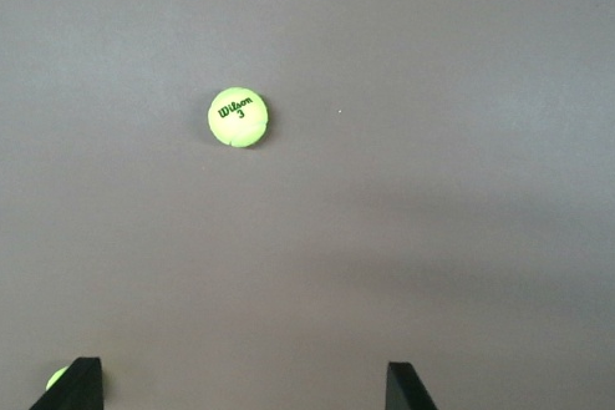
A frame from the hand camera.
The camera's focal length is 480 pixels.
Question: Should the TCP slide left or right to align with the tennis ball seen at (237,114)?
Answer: Easy: left.

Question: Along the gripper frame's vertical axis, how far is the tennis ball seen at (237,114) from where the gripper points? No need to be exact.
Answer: Shift 13 centimetres up.

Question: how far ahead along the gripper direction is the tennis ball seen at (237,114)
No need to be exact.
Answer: 39 centimetres along the approach axis.

